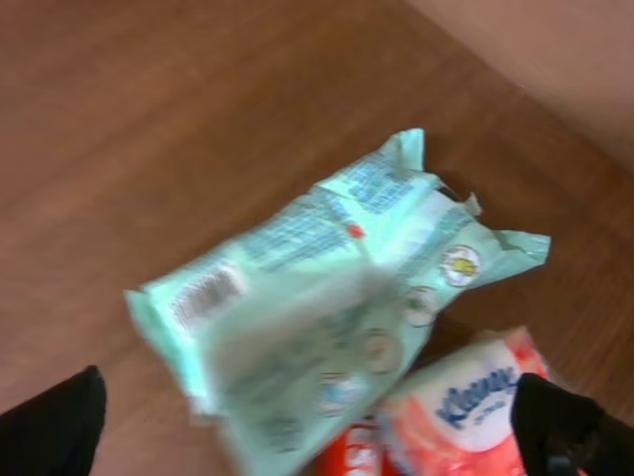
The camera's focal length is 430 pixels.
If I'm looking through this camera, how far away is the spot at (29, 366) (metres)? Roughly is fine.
0.15 m from the camera.
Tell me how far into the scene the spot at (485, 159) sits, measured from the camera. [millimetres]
Approximately 198 mm.
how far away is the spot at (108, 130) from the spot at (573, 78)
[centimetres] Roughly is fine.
Approximately 21 cm.
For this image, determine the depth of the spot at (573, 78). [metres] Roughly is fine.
About 0.20 m from the camera.
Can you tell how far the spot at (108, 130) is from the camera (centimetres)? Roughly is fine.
Somewhere near 18 cm.
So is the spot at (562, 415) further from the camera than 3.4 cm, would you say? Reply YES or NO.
YES.
